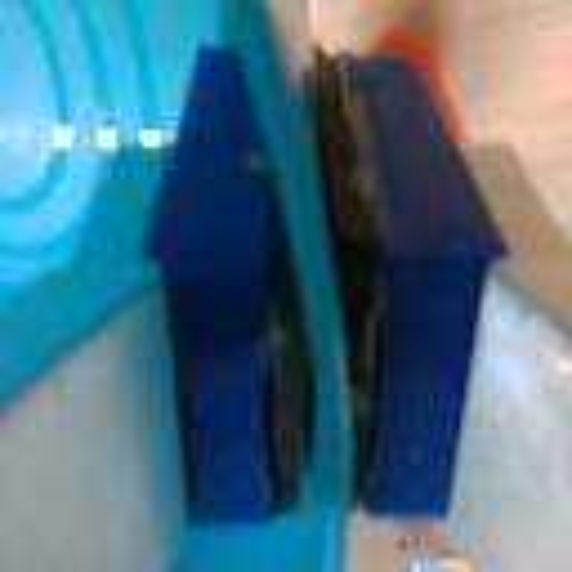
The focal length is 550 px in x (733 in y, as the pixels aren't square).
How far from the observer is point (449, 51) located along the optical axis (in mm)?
307

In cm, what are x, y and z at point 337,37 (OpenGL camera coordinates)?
(2.8, 10.3, -30.8)

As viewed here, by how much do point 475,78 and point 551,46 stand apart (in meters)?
0.040

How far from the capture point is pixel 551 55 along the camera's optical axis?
0.307 m

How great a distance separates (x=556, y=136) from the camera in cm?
33.0

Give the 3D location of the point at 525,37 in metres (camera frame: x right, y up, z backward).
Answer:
(0.129, 0.100, -0.303)

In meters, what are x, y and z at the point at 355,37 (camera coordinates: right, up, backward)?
(0.038, 0.102, -0.308)

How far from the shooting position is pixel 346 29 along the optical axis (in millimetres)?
305

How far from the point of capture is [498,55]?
0.308m

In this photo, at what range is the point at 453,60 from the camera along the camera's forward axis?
309 mm

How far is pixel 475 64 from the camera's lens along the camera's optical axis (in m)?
0.311

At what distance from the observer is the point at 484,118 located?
326 mm

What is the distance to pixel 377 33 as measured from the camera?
305mm
